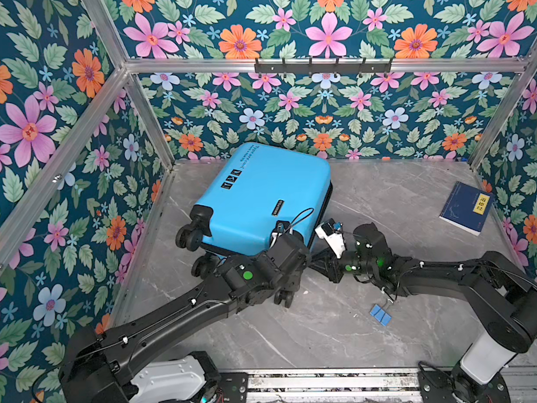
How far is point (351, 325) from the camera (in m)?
0.853
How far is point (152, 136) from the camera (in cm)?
113.1
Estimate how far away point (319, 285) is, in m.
0.917
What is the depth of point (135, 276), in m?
0.968
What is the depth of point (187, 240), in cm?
78.6
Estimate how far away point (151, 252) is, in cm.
98.4
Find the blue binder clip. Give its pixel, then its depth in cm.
(376, 311), 85.4 cm
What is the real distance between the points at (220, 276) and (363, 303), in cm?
50.6
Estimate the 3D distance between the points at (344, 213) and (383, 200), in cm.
15.1
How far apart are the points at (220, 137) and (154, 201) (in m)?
0.337
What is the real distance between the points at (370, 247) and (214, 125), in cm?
72.3
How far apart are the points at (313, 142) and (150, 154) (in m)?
0.588
